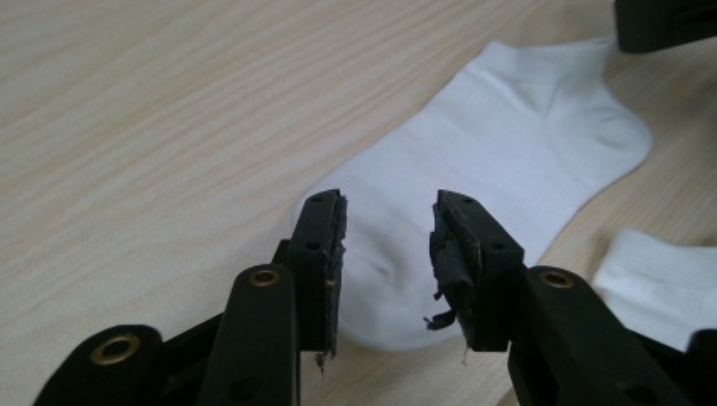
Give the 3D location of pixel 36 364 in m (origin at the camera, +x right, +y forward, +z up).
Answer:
(-0.101, 0.114, -0.050)

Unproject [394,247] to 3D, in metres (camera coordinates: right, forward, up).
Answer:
(0.014, 0.143, -0.017)

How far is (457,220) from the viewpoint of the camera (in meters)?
0.092

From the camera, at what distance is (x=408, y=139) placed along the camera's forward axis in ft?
0.547

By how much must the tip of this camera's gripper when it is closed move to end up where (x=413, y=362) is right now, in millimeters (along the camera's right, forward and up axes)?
(9, 12, -47)

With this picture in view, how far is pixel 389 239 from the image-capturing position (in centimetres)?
14.5

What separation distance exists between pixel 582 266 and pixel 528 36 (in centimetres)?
13.5

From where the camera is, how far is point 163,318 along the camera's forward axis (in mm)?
123

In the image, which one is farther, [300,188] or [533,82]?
[533,82]

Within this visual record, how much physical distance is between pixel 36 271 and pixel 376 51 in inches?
6.70

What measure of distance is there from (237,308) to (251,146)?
10.6cm

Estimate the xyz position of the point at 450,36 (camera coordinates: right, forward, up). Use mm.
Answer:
(51, 201, 92)

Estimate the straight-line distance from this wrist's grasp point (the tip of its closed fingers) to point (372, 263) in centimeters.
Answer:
3.1

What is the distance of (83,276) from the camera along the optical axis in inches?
4.98

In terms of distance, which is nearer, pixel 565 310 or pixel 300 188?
pixel 565 310

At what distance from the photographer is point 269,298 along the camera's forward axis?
0.212 ft

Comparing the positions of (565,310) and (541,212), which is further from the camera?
(541,212)

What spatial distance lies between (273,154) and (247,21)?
84 mm

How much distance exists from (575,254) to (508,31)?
133mm

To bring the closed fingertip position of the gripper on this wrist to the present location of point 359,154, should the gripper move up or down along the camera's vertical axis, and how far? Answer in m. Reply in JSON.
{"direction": "up", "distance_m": 0.029}

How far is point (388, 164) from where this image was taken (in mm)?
160

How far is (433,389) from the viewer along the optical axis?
123 mm

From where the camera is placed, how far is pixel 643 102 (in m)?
0.194

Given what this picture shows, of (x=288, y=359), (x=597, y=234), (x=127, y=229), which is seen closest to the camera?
(x=288, y=359)

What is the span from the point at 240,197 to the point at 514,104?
0.139m

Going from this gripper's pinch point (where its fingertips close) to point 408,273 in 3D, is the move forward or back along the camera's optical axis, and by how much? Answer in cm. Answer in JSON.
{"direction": "forward", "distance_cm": 2.6}

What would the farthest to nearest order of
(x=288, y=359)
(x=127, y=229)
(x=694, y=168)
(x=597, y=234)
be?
(x=694, y=168) → (x=597, y=234) → (x=127, y=229) → (x=288, y=359)
